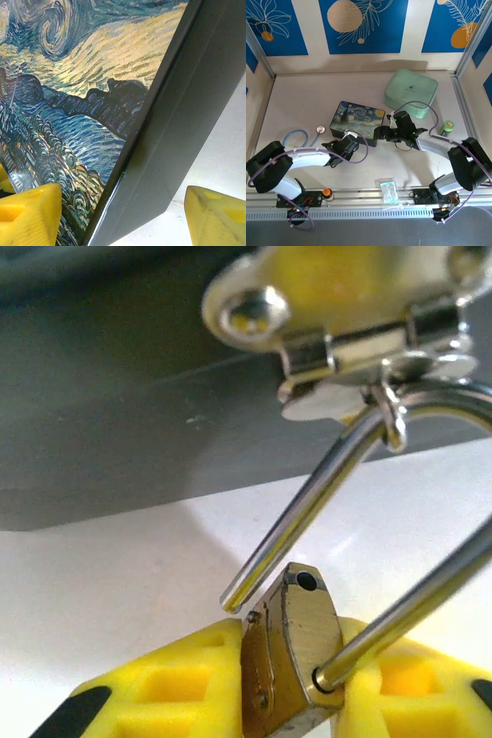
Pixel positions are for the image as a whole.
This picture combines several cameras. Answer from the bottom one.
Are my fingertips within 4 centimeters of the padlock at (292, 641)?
yes
